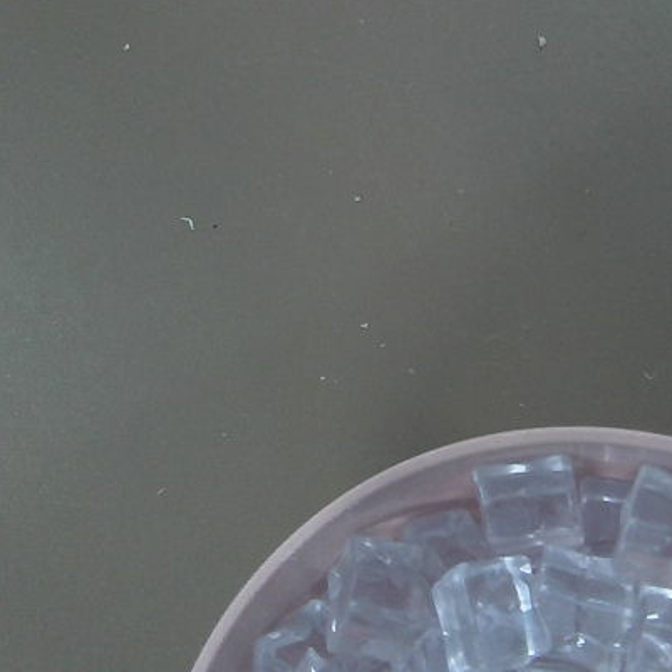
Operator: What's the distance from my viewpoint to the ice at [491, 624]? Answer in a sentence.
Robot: Its depth is about 7.5 in.
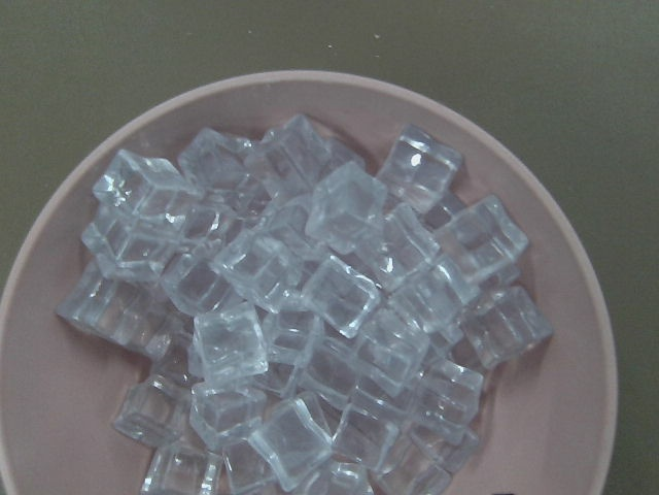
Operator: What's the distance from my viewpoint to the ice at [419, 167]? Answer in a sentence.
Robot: Its depth is about 6.8 in.
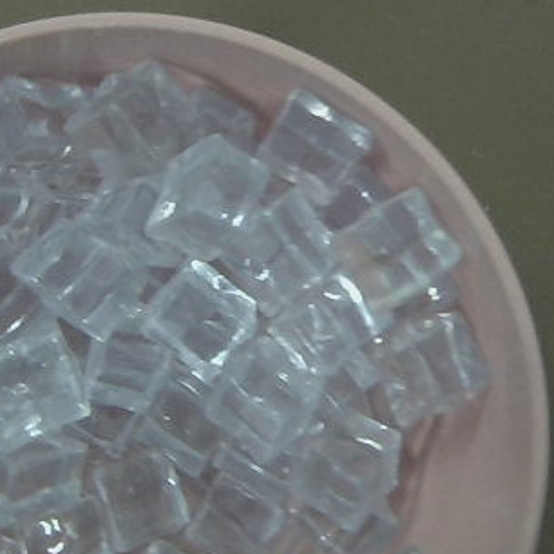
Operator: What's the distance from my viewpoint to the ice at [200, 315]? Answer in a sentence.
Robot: Its depth is about 8.8 in.
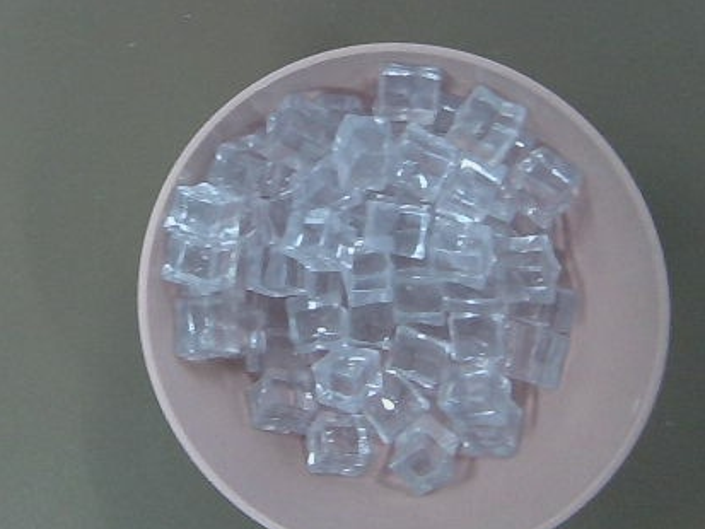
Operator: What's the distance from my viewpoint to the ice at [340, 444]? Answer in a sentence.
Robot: Its depth is about 13.7 in.
